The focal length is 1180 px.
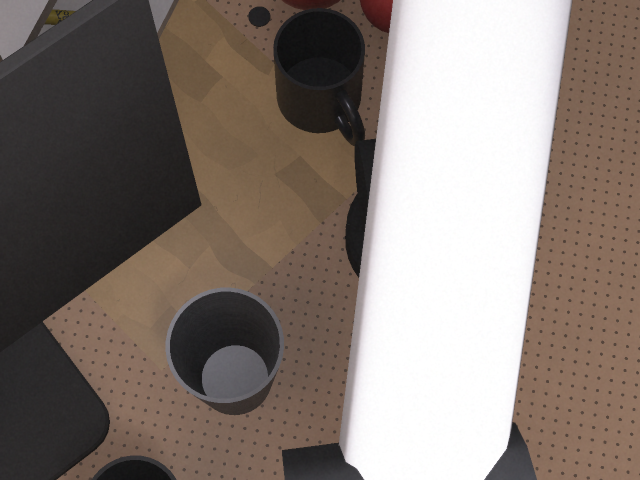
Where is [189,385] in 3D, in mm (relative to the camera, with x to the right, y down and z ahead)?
(-93, 104, 838)

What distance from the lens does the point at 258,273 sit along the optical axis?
0.96m

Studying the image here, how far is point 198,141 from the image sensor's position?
996mm

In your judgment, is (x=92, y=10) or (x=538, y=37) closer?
(x=538, y=37)

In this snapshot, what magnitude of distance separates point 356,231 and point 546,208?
16.6 cm

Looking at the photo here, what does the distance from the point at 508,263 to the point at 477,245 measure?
0.048 ft

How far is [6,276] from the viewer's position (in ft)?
2.48

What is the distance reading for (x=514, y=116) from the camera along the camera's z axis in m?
0.40

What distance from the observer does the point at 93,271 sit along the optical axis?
0.85m

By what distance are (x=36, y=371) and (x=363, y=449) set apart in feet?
1.80

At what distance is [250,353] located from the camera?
0.93 metres

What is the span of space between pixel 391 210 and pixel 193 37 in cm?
64.9

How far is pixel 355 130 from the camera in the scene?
36.77 inches

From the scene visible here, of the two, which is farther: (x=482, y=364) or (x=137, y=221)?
(x=137, y=221)

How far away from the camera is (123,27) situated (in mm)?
610

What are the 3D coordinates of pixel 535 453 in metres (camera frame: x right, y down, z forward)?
(0.167, 0.165, 0.912)

